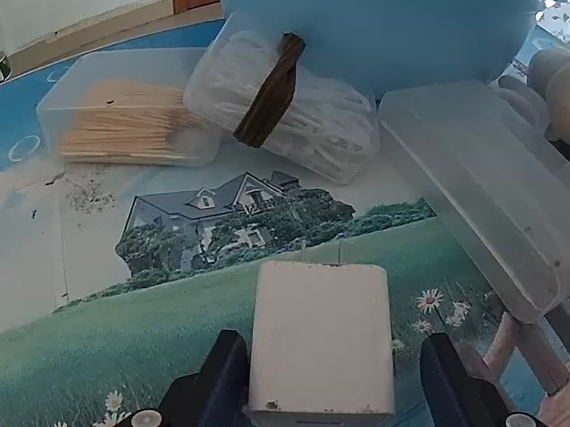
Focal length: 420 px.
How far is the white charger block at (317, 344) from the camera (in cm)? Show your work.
Physical span ≈ 3.7 cm
Edge pixels: (251, 344), (392, 345)
Apparent span = √((392 - 251)² + (345 - 344)²) = 141 px
Distance from the camera = focal length · physical span / apparent span = 420 · 3.7 / 141 = 11.0 cm
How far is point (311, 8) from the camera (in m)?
0.158
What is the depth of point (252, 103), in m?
0.139
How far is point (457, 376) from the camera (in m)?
0.091
